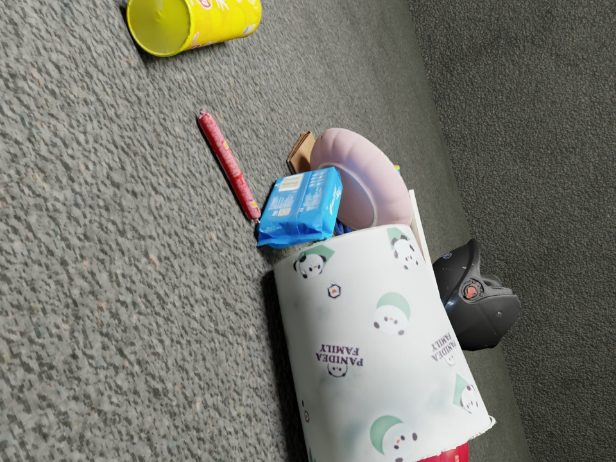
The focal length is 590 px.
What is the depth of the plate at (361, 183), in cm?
86.9
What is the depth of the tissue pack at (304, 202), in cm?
77.6
